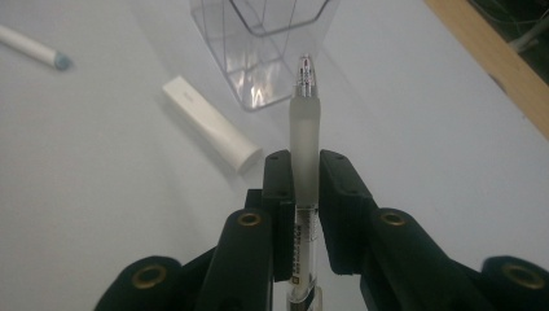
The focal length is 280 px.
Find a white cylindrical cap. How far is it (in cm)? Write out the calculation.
Position in the image: (237, 149)
Endpoints: (171, 82), (252, 162)
Size in pixels = sqrt((252 - 171)**2 + (162 - 82)**2) = 114 px
Physical size ~ 8.8 cm
Depth = focal length * physical size / size in pixels = 280 * 8.8 / 114 = 21.6 cm
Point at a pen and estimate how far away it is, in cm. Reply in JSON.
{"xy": [303, 103], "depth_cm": 8.6}
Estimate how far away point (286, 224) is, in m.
0.072
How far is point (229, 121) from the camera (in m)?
0.212
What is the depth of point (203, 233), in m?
0.197
